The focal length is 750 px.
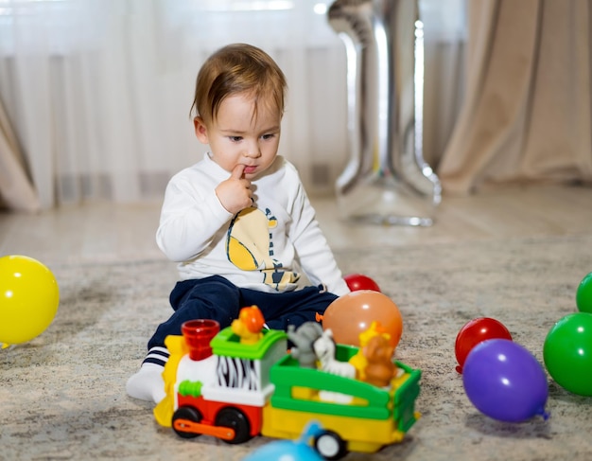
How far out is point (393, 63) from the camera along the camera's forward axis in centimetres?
239

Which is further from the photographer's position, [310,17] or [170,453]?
[310,17]

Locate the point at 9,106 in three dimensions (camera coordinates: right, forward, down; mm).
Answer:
(-1072, 2805, -464)

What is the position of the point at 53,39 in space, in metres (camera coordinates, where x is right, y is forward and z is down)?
(-0.90, 2.78, -0.71)

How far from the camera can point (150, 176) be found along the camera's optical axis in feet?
9.60

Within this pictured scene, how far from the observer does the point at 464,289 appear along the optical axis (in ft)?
5.80

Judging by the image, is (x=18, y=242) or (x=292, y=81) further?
(x=292, y=81)

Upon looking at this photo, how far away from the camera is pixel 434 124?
3143 mm

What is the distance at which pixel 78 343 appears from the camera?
4.83ft

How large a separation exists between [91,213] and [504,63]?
1.70 metres

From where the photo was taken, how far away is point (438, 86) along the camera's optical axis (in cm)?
310

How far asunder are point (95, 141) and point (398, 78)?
120cm

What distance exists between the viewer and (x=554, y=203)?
108 inches

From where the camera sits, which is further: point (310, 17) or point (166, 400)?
point (310, 17)

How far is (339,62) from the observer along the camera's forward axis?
2932 mm

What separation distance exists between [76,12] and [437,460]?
2.31 metres

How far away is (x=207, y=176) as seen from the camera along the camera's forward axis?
1364mm

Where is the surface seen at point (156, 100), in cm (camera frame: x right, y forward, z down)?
(-53, 283, -49)

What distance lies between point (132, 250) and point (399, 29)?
1.08 metres

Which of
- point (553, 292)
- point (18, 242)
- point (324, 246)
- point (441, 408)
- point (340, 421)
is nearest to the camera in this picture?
point (340, 421)

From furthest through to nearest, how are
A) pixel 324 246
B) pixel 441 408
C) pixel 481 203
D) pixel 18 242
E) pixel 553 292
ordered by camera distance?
pixel 481 203
pixel 18 242
pixel 553 292
pixel 324 246
pixel 441 408

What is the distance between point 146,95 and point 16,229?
0.71 metres

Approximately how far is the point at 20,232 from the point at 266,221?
1.37 metres
